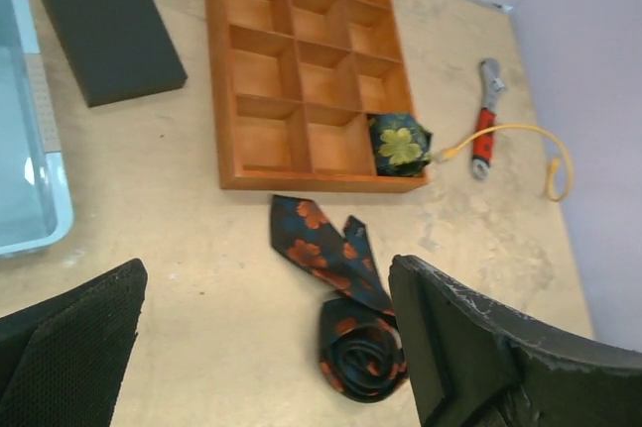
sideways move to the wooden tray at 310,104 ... right by 2.3 centimeters
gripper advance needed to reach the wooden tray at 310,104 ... 31.8 centimeters
